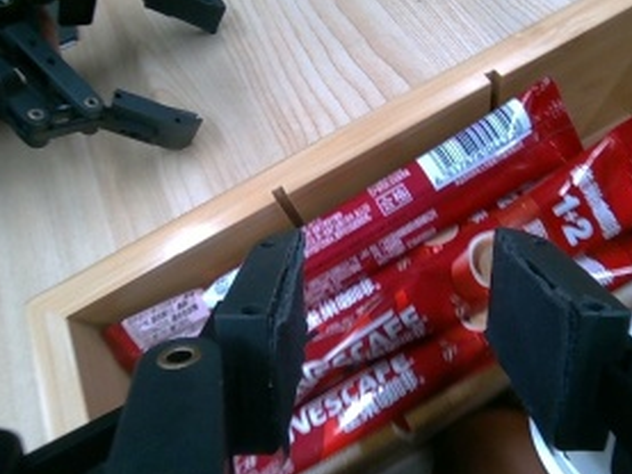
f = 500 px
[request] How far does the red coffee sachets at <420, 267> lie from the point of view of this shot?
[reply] 14.1 centimetres
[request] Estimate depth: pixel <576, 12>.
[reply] 13.9 centimetres
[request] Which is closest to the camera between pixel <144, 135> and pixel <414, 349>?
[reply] Pixel <414, 349>
